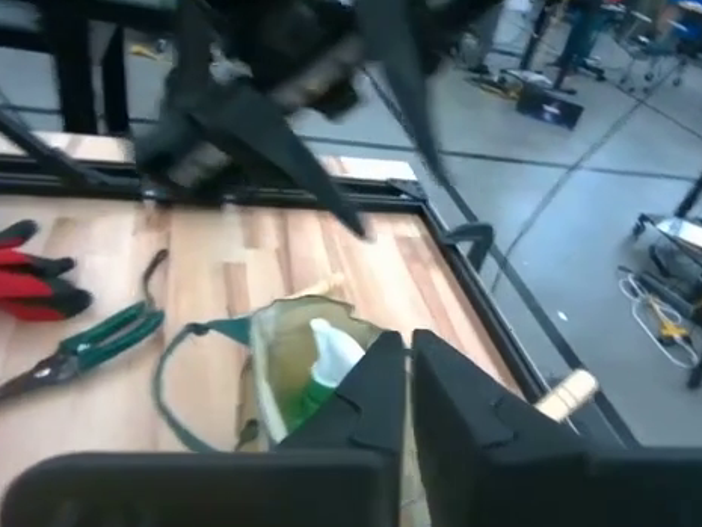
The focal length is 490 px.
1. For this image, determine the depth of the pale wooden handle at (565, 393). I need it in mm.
306 mm
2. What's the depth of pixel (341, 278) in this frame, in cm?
62.2 cm
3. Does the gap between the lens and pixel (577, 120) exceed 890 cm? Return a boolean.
false
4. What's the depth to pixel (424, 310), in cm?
63.7 cm
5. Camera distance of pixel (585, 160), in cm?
361.9 cm
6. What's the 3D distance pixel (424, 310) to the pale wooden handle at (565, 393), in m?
0.334 m
